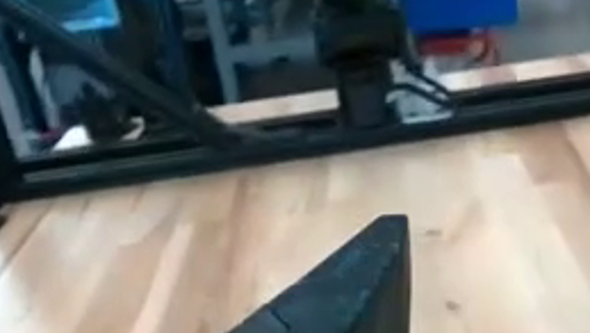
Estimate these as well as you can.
how much behind pixel column 212, row 256 is pixel column 418, row 71
(in cm)
=> Approx. 14.9 centimetres.
Next, the distance between pixel column 497, row 286 and pixel column 340, row 122. (in cm)
=> Approx. 30.6 centimetres.
Is pixel column 269, row 65 at a shallower depth than pixel column 340, row 122? Answer yes or no.
=> No.
Depth reading at pixel column 497, row 286 in cm?
=> Approx. 49.6 centimetres.
Tell me how far it is between pixel column 212, row 256 and pixel column 140, row 206. (in cm)
=> Approx. 13.7 centimetres.
